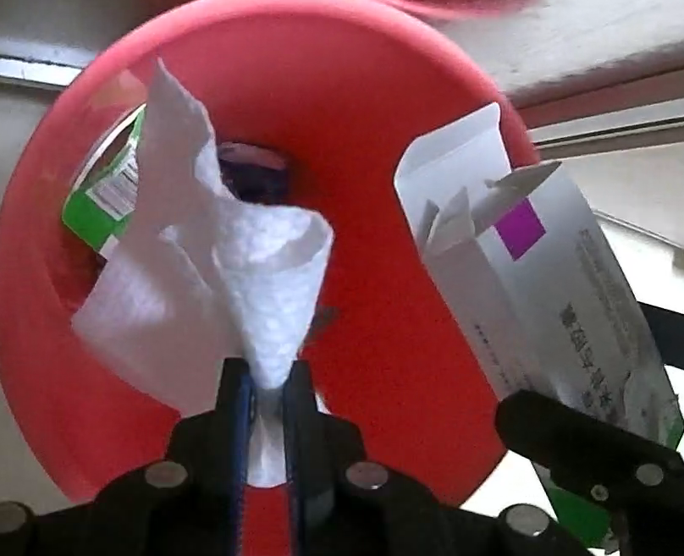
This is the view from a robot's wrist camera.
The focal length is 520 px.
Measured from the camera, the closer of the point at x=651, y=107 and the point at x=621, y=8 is the point at x=621, y=8.
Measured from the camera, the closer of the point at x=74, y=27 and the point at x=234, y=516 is the point at x=234, y=516.
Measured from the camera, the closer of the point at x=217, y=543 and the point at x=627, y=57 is the point at x=217, y=543.
